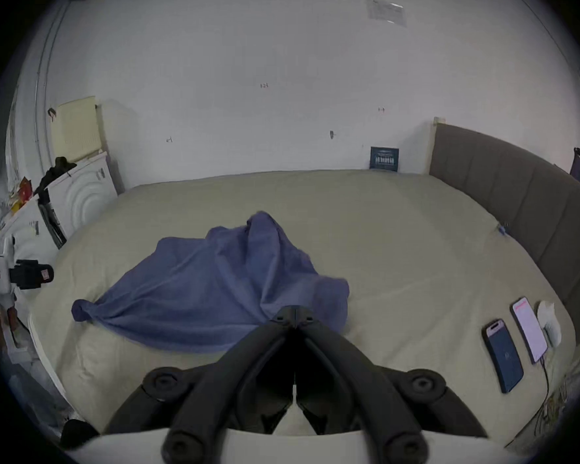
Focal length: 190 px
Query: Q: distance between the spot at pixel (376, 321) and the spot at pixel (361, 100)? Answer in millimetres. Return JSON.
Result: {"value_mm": 980}
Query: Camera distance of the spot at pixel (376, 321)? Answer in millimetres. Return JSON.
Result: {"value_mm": 256}
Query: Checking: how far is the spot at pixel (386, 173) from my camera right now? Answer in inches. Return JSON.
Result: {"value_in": 33.2}
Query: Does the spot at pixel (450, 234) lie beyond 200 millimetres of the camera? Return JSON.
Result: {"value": true}
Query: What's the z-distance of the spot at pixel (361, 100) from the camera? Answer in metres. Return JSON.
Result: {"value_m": 0.751}
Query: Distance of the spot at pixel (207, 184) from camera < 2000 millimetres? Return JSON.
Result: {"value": true}
